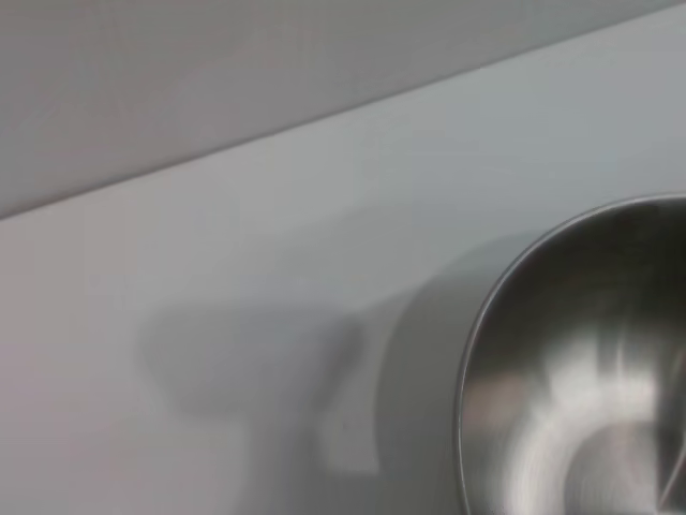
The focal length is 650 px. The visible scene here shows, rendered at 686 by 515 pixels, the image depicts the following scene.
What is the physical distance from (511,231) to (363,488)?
0.158 m

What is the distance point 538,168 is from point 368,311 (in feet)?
0.445

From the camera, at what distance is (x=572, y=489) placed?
0.932ft

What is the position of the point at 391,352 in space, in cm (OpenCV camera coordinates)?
(2.7, 4.5, 32.0)

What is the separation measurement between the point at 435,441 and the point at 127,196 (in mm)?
207

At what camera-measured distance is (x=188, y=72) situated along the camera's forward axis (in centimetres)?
31.9

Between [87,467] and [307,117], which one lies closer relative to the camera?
[87,467]

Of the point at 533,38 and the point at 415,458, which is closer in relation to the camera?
the point at 415,458

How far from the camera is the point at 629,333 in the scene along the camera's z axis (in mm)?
304

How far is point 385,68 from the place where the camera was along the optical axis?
0.377 meters

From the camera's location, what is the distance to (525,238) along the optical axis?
354mm

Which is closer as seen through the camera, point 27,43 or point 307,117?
point 27,43

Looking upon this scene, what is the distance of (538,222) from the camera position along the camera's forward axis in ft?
1.178

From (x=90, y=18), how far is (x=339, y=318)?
17.4 centimetres

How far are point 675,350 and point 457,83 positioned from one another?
20.2 cm

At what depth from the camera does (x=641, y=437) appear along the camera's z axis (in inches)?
11.74

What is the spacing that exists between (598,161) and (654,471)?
175 mm

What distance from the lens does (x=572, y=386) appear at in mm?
299

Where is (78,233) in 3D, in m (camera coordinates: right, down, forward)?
(-0.135, -0.014, 0.346)

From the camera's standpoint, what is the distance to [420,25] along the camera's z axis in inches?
14.25

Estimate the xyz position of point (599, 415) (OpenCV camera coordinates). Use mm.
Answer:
(120, 71, 300)
